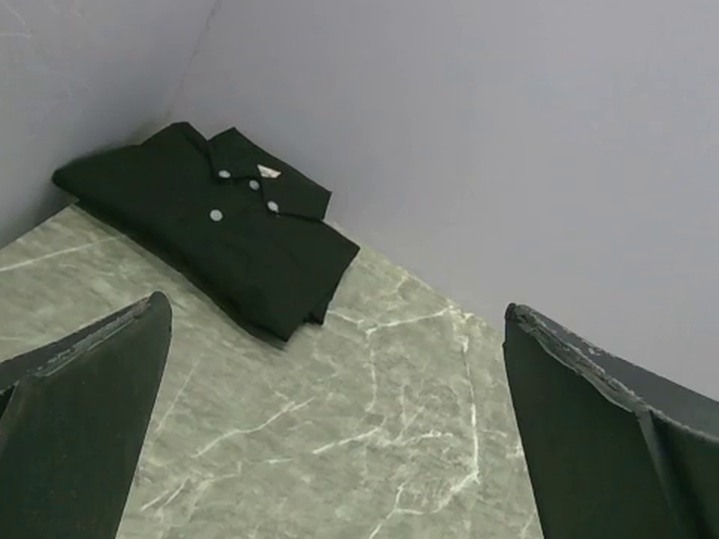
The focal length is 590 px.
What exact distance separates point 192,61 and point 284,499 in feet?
1.699

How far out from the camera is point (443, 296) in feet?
2.570

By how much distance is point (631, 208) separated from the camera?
0.680m

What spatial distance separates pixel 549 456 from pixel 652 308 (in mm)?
706

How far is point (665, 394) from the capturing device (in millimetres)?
89

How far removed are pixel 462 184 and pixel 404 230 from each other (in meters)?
0.098

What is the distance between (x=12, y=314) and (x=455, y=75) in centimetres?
49.3

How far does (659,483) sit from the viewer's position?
7.4 cm

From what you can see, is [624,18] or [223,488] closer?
[223,488]

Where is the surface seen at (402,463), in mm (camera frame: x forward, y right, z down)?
(539, 39, 176)

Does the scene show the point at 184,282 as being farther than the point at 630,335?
No

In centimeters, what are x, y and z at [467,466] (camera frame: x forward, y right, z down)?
(58.0, 10.5, 19.3)

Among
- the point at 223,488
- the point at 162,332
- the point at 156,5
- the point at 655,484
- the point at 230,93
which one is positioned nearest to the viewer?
the point at 655,484

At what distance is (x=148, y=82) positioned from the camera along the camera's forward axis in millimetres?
621

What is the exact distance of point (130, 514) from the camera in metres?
0.386

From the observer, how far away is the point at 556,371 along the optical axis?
0.111 meters

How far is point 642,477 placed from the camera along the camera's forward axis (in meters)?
0.078

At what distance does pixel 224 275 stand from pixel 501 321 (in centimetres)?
40.7

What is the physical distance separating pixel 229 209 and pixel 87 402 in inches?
20.15

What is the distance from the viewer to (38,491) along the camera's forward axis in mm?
91

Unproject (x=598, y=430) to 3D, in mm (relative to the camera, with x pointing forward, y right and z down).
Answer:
(92, 37, 25)

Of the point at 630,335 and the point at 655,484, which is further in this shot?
the point at 630,335

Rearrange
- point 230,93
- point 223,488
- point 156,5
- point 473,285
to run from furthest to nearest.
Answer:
point 473,285
point 230,93
point 156,5
point 223,488
